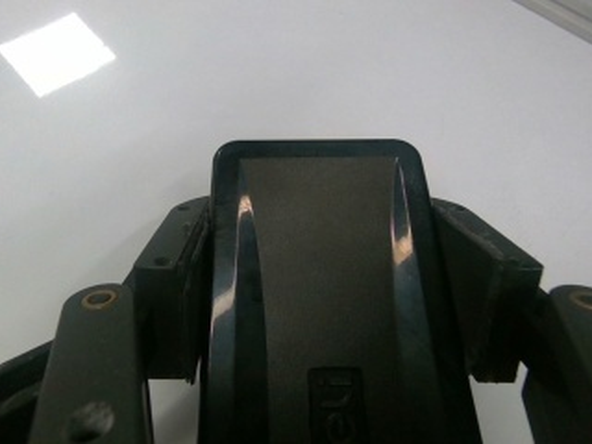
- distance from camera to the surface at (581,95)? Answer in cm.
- about 15.8 cm
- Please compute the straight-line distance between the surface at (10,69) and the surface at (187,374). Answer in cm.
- about 14.3 cm
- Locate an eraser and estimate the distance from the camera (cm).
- (317,296), 7.6 cm
